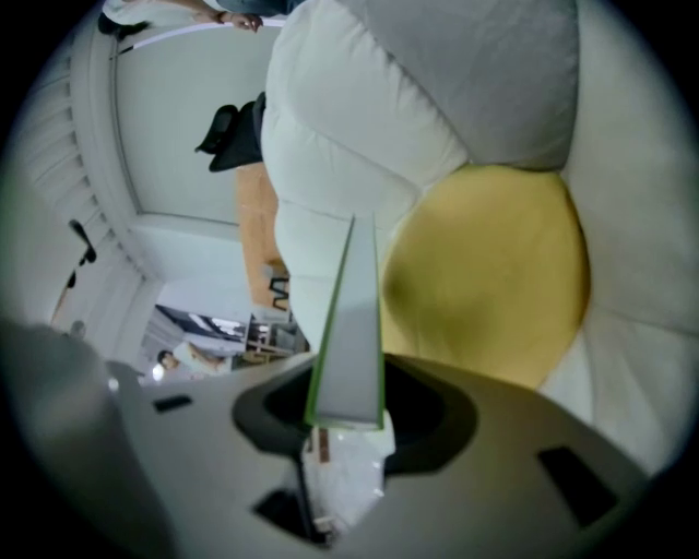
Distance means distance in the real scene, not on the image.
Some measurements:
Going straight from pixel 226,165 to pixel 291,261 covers 61.3 centimetres.
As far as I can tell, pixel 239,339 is 471.9 centimetres from the camera.
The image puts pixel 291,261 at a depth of 43.1 centimetres.
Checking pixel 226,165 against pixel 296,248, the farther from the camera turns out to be pixel 226,165.
